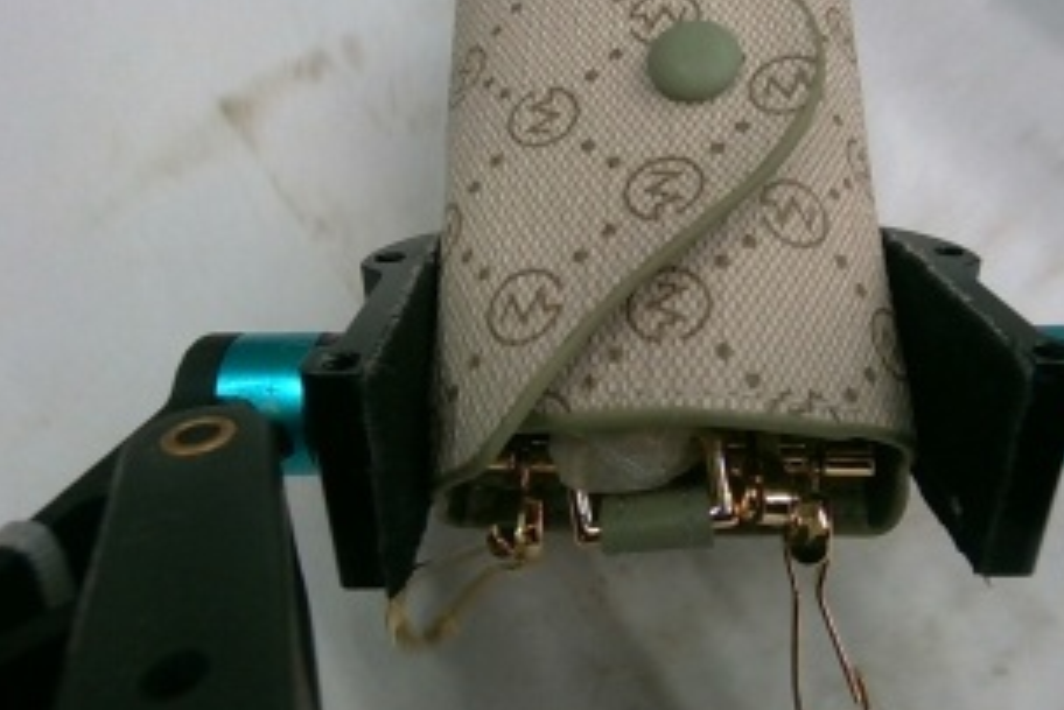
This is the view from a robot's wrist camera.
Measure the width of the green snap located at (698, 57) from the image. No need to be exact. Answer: 1cm.
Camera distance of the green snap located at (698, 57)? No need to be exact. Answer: 9cm.
